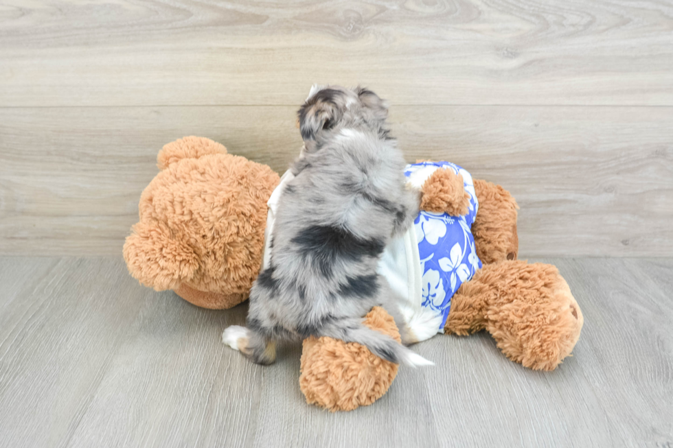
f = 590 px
The camera's distance to the surface at 489,38 is greater than its distance to the surface at 358,186 by 11.5 centimetres.
The surface at 358,186 and the puppy @ 334,232 sit about 4.3 centimetres from each other.
Of the surface at 495,140 and the puppy @ 334,232, the more distant from the viewpoint is the surface at 495,140.
The estimated distance from the surface at 489,38 to the surface at 639,218 is 28.7 centimetres.
The camera depth at the surface at 639,218 is 69.5 centimetres.
